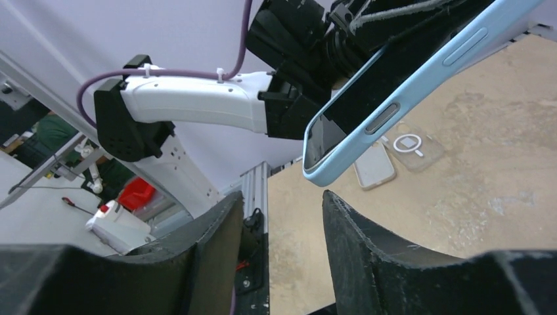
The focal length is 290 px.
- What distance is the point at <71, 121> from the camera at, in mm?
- 723 mm
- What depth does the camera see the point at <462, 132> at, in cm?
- 54.4 cm
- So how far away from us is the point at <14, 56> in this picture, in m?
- 0.644 m
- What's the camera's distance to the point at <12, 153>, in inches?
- 96.4 in
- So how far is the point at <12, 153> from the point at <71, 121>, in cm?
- 250.5 cm
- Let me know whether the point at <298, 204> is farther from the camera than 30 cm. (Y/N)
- Y
